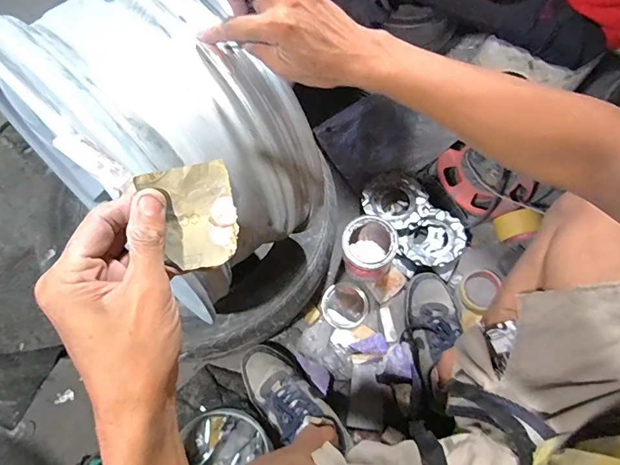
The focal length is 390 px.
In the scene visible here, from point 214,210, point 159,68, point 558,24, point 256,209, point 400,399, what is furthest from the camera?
point 400,399

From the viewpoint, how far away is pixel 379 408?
2.417ft

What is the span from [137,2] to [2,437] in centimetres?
80.5

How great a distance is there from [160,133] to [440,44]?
0.893 m

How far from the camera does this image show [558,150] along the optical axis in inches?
13.14

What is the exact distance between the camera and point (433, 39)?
1.006 m

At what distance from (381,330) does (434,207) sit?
11.48 inches

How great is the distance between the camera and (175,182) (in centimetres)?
24.4

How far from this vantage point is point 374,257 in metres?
0.754

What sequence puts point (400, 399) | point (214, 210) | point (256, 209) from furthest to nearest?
point (400, 399) → point (256, 209) → point (214, 210)

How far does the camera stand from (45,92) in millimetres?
331

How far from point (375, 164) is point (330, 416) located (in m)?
0.522

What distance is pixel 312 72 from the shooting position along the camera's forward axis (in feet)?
1.213

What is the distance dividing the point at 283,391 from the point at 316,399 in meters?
0.060

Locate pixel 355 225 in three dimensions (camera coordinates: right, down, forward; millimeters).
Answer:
(87, -14, 739)

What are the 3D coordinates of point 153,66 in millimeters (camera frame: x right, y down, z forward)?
(-157, -166, 387)

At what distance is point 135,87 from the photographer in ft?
1.248

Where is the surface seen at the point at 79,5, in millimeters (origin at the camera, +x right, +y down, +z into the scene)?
(-242, -238, 405)

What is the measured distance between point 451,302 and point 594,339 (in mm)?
325

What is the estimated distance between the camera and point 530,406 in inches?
17.05

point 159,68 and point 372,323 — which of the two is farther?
point 372,323

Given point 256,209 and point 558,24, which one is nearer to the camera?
point 256,209

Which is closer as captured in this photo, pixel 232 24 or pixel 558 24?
pixel 232 24
